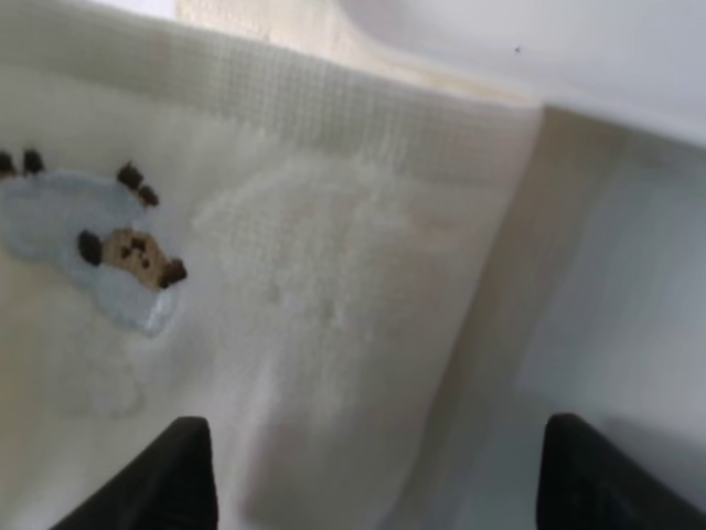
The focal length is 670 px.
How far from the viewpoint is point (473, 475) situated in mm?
125

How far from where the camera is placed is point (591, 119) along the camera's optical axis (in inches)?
4.12

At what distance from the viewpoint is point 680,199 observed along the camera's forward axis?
0.10 metres

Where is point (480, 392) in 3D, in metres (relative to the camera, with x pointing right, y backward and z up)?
(0.023, -0.122, -0.023)

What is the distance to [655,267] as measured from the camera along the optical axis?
101 millimetres

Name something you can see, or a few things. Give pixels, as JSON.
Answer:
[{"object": "towel", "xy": [332, 277]}]

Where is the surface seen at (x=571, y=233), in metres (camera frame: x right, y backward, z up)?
(0.035, -0.108, 0.006)

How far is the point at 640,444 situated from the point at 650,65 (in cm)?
5.7

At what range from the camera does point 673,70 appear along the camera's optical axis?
0.319 feet

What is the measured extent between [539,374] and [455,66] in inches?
2.18

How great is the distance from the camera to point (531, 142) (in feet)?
0.37

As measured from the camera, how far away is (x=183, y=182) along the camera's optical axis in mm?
122

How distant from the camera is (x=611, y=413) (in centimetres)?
10.8

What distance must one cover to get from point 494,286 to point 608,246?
0.068 feet
